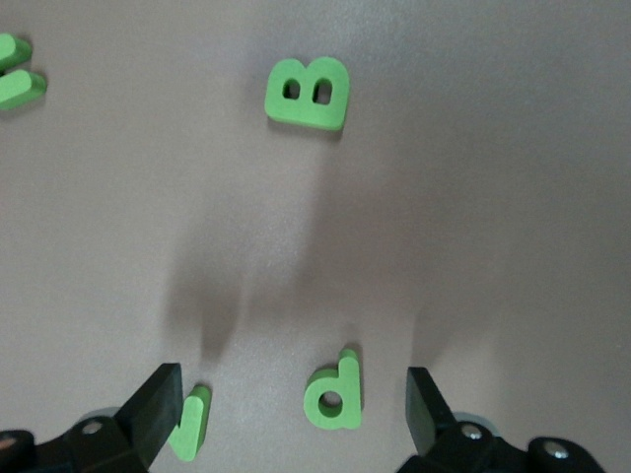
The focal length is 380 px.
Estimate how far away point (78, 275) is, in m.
0.17
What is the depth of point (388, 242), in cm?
15.7
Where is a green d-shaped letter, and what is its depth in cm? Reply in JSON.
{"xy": [342, 379], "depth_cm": 15.8}
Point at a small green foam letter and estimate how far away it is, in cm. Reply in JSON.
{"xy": [21, 86], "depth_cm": 15.2}
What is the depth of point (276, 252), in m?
0.16
